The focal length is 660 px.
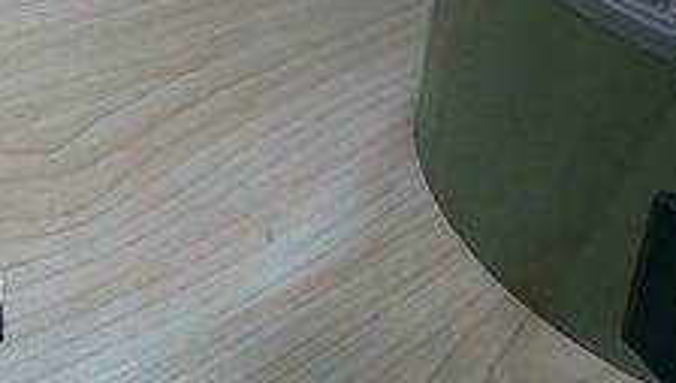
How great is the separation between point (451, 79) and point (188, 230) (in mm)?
73

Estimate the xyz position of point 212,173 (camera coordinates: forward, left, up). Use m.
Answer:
(0.178, 0.035, 0.005)

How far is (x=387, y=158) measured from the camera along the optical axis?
191mm

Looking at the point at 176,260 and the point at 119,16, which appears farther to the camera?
the point at 119,16

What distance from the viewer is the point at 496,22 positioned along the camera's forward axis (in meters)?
0.134

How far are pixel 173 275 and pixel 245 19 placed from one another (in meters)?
0.113

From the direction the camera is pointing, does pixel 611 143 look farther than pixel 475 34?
No

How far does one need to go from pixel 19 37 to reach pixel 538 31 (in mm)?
167

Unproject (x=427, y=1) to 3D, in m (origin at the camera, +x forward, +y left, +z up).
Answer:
(0.251, -0.032, 0.071)

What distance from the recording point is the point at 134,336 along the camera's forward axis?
141 millimetres

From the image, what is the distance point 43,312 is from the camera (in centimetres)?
14.1

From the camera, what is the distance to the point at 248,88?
0.671ft

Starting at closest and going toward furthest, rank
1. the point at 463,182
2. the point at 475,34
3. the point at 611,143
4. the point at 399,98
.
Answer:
the point at 611,143
the point at 475,34
the point at 463,182
the point at 399,98

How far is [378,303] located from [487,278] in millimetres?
29

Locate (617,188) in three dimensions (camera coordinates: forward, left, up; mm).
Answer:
(126, -50, 1)

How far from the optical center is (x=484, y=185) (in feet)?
0.512

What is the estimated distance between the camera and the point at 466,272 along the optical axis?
0.545 feet

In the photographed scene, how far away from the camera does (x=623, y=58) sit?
0.369ft

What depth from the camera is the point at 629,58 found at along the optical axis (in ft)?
0.367

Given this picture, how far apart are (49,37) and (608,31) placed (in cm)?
17.3

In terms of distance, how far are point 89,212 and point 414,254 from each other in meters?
0.084

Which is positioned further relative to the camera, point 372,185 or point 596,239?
point 372,185

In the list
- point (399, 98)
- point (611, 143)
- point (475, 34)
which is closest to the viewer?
point (611, 143)
